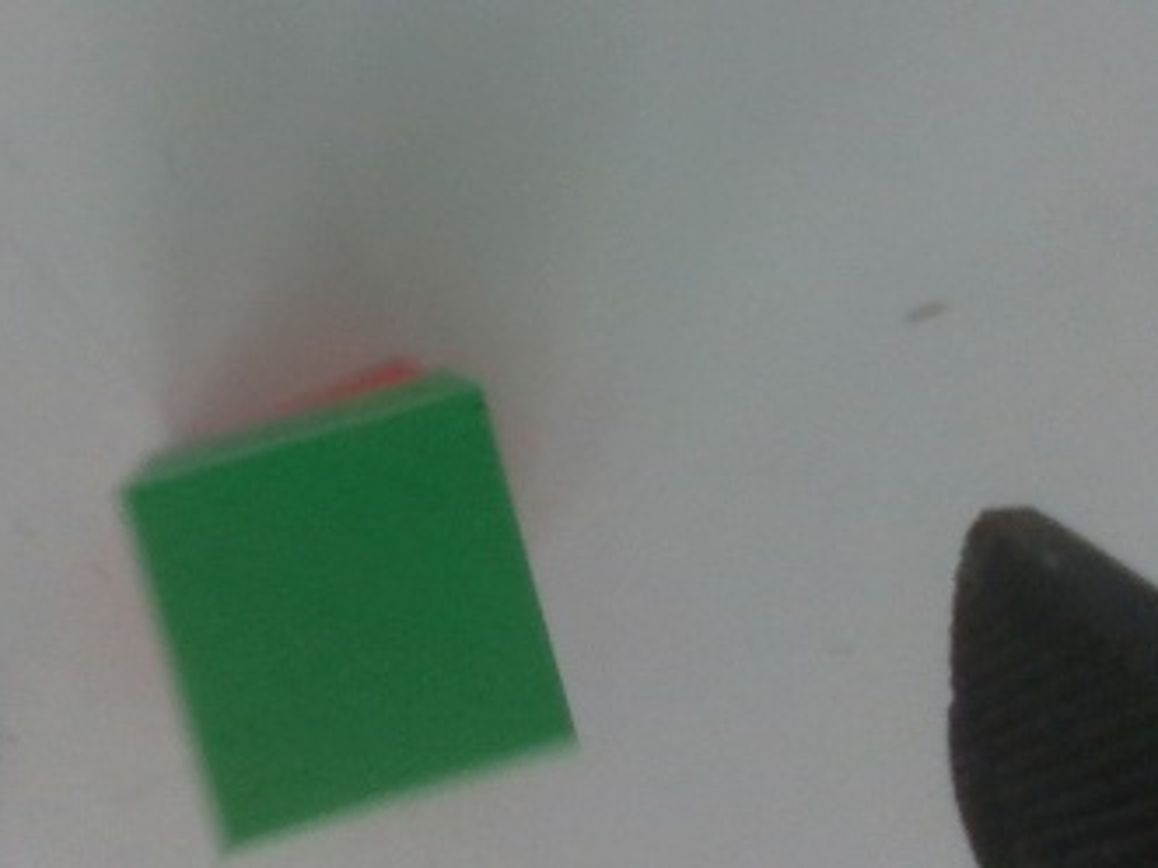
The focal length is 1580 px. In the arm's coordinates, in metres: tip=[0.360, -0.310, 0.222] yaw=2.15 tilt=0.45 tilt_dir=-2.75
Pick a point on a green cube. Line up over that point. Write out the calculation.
Green cube: pixel (348, 607)
Going straight down, the gripper lands at: (403, 507)
Offset right in the image ≈ -0.008 m
Offset up in the image ≈ -0.012 m
Image right, in the arm's axes = (cos(yaw), sin(yaw)) = (cos(2.15), sin(2.15)) = (-0.547, 0.837)
Image up, in the arm's axes = (-sin(yaw), cos(yaw)) = (-0.837, -0.547)
Move = offset right × image right + offset up × image up = -0.008 × (-0.547, 0.837) + (-0.012) × (-0.837, -0.547) = (0.014, 0.000) m
New position = tip + move = (0.360, -0.310) + (0.014, 0.000) = (0.374, -0.310) m
Distance to move = √(0.014² + 0.000²) = 0.014 m
Lined up before the move (within 0.02 m)? 0.014 < 0.02, so yes
